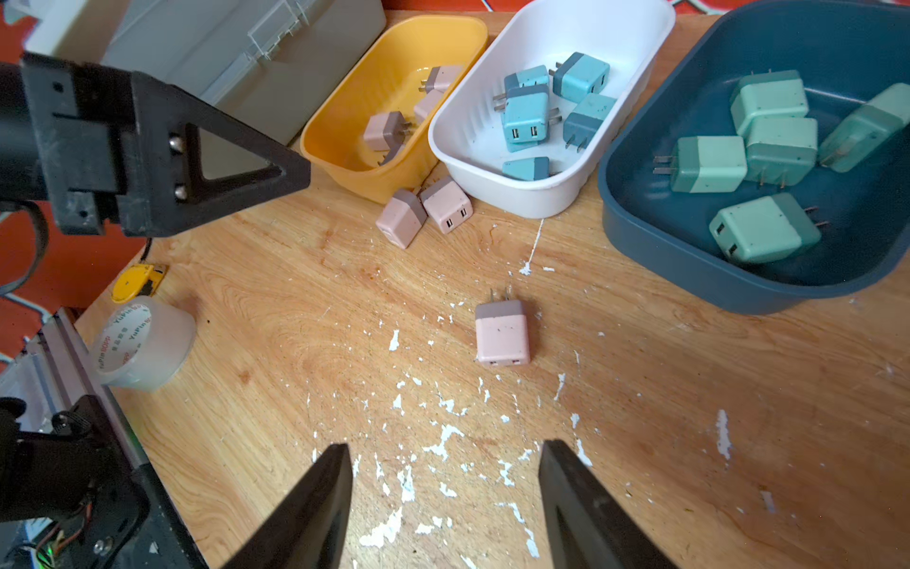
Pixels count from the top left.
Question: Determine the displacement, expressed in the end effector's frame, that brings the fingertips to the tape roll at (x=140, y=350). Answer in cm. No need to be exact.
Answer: left: 33 centimeters; down: 13 centimeters; forward: 21 centimeters

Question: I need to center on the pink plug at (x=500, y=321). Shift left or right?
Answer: right

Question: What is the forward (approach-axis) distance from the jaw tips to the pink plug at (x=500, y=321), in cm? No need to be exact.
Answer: approx. 15 centimeters

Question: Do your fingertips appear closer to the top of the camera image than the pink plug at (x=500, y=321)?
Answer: no

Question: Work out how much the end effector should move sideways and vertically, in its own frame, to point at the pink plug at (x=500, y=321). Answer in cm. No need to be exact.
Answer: right: 4 centimeters; down: 6 centimeters

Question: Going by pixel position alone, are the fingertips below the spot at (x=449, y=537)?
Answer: no

